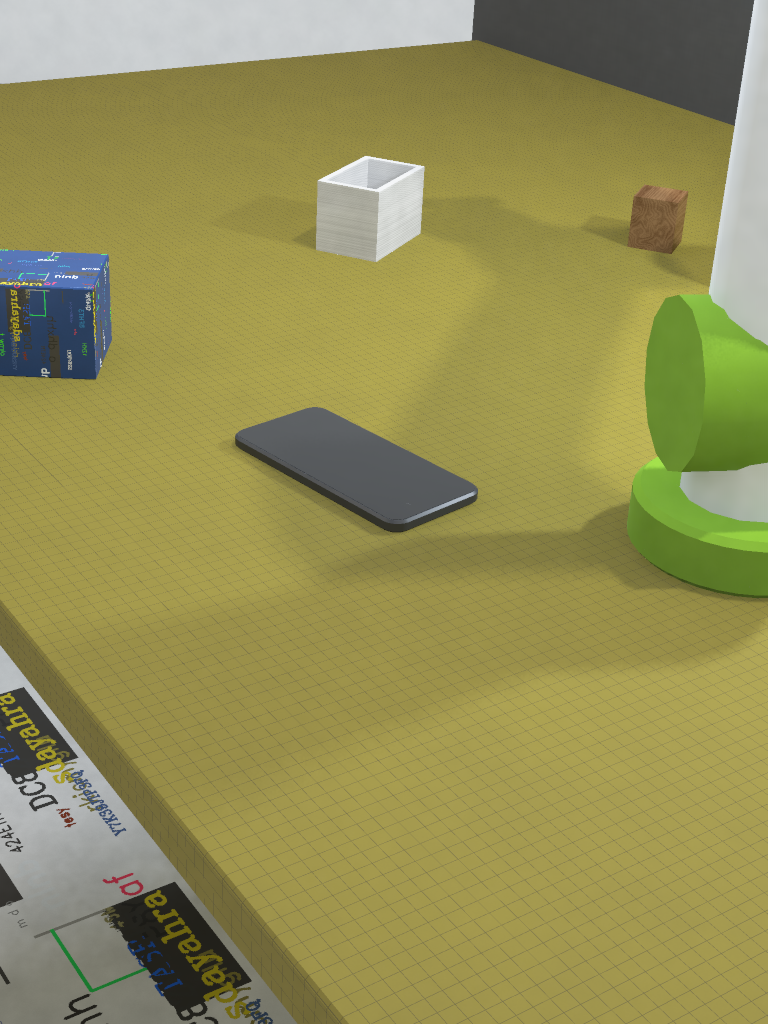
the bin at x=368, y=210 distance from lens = 129.5cm
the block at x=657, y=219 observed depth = 135.8cm
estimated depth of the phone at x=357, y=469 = 95.0cm
